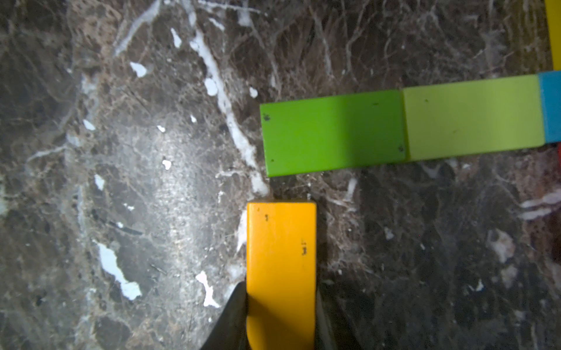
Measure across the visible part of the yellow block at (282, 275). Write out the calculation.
Real size ≈ 2.9 cm
Opposite edges: (246, 275), (316, 276)
Size in the image = √((316 − 246)² + (276 − 275)²) = 70 px
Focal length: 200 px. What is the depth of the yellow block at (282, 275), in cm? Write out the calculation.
Distance = focal length × real size ÷ size in the image = 200 × 2.9 ÷ 70 = 8.3 cm
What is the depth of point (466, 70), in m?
0.099
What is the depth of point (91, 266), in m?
0.096
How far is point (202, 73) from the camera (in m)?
0.096
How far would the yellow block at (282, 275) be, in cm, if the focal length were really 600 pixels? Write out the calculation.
Distance = focal length × real size ÷ size in the image = 600 × 2.9 ÷ 70 = 24.9 cm
